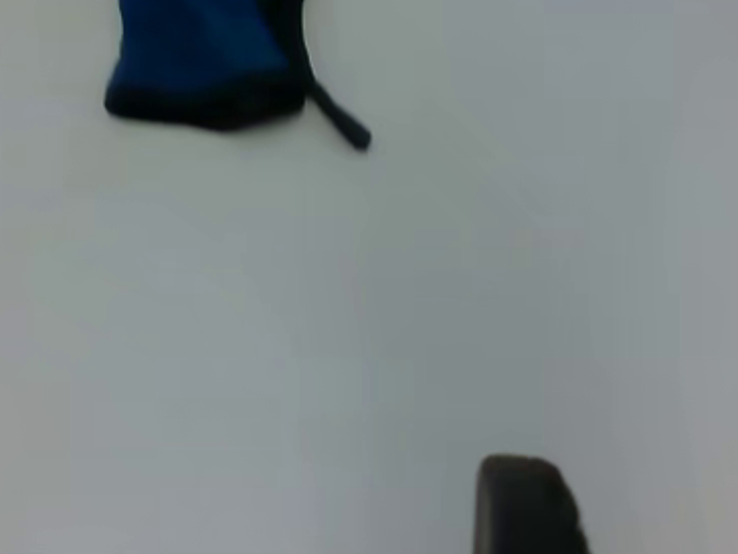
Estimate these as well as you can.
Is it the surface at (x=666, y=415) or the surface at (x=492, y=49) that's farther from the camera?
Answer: The surface at (x=492, y=49)
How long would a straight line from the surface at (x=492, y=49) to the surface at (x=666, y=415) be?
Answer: 187mm
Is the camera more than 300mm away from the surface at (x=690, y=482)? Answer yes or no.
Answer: Yes
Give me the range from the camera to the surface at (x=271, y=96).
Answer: 560mm
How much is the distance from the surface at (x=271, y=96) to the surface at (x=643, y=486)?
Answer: 232mm
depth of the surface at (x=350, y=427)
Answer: 497mm
